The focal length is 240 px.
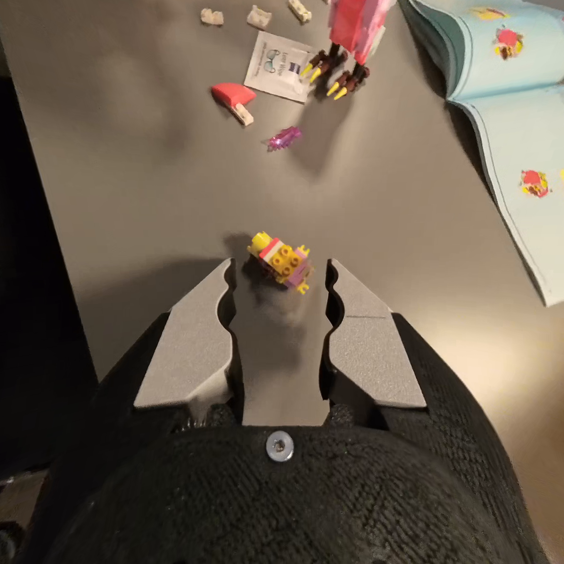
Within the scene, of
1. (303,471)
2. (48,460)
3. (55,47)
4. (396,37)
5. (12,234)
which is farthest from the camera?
(48,460)

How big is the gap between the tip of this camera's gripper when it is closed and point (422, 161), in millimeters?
150

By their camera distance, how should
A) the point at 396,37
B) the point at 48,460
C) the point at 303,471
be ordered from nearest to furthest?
the point at 303,471 → the point at 396,37 → the point at 48,460

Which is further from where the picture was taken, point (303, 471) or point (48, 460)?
point (48, 460)

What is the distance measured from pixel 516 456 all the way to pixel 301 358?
15.7cm

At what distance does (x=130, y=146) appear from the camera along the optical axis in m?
0.16

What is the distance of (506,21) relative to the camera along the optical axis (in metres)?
0.20

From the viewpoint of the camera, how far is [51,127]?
0.16m

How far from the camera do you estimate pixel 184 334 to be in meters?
0.08

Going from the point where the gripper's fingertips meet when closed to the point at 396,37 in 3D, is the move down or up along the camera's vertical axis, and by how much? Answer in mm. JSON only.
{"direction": "up", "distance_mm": 212}

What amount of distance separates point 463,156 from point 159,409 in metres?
0.27

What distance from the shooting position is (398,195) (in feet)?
0.61

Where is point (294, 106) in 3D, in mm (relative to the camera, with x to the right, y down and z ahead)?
(10, -140, 189)

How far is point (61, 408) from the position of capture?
21.1 centimetres

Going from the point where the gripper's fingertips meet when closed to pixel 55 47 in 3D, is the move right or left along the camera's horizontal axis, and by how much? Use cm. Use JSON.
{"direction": "left", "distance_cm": 16.3}

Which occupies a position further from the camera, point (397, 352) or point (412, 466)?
point (397, 352)

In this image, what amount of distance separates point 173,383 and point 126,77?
0.22 metres

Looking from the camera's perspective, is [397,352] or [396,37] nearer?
[397,352]

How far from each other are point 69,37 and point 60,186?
121mm

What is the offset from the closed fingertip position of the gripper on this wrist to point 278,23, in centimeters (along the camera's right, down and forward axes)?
(-0.3, -20.9, 5.0)

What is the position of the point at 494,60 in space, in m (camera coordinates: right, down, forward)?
(0.176, -0.184, 0.196)

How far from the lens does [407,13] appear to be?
0.738 feet

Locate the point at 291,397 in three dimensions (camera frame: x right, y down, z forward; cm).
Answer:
(0.6, 7.1, 14.6)

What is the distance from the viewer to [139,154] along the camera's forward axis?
0.537 ft

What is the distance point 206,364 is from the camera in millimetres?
72

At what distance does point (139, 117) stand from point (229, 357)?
190 mm

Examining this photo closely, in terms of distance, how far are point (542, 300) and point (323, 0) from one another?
1.043 ft
